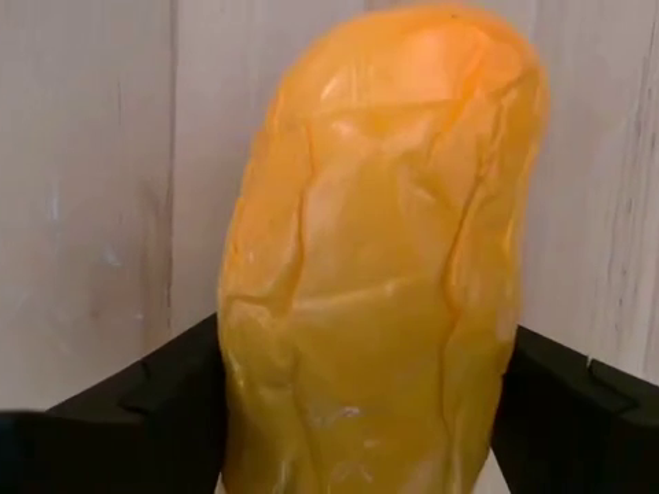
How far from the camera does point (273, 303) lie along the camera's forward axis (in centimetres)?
7.0

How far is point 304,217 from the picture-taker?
69 millimetres

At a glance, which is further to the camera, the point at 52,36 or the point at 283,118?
the point at 52,36

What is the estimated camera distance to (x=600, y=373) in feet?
0.234

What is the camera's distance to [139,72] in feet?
0.340

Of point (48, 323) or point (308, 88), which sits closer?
point (308, 88)

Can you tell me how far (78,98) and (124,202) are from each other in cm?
2.6

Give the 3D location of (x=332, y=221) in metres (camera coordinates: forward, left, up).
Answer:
(0.068, 0.000, 0.004)

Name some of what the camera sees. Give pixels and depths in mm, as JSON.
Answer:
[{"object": "yellow-orange fruit", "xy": [371, 247], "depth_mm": 67}]

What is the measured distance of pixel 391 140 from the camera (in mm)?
68

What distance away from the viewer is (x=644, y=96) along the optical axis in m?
0.133

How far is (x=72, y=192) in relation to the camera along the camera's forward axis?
0.339 ft

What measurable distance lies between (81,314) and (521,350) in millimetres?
99

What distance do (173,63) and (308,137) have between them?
0.179 feet

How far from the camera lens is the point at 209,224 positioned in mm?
111

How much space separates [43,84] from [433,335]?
4.00 inches

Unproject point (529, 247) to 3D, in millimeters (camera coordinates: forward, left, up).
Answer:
(131, -58, 0)

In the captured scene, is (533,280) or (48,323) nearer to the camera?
(48,323)
